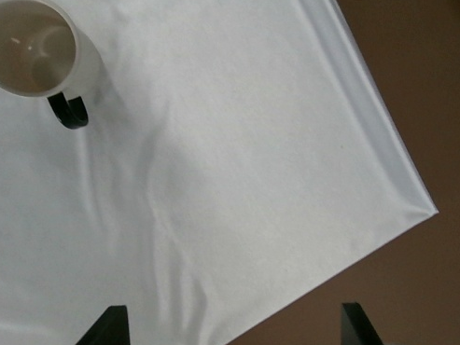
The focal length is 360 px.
The black handle at (69, 111) sideways from the fingers: how far?
(A) left 18.2cm (B) right 18.2cm
Answer: A
The mug sideways from the fingers: how far?
(A) left 24.8cm (B) right 24.8cm
Answer: A
Is the cloth at (240, 167) within a radius of 40cm around the gripper fingertips?
(A) Yes (B) No
Answer: A
how far forward must the claw go to be level with the black handle at (69, 111)
(A) 21.8cm (B) 7.3cm (C) 37.7cm (D) 12.6cm
Answer: A
How much farther forward along the gripper's pointing direction is the mug than the fingertips?
(A) 26.8cm (B) 111.3cm (C) 54.6cm (D) 226.7cm
Answer: A
